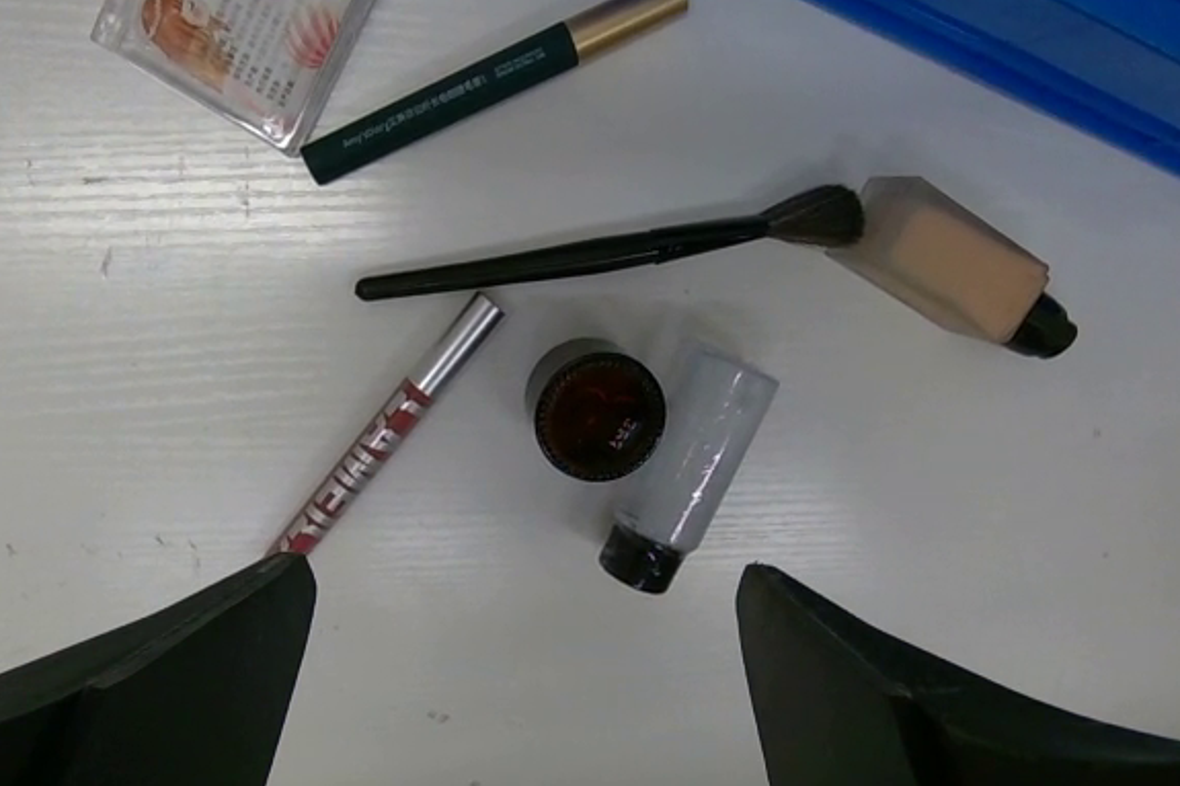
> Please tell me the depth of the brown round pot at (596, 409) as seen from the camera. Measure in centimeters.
About 27.4 cm
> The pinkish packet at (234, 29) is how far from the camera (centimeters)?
About 23.4 cm
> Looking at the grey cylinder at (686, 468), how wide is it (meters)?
About 0.030 m
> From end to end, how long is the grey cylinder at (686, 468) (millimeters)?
About 90 mm
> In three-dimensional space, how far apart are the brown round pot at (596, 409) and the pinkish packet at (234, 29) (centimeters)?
About 15.8 cm
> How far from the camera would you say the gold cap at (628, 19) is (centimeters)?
About 25.2 cm
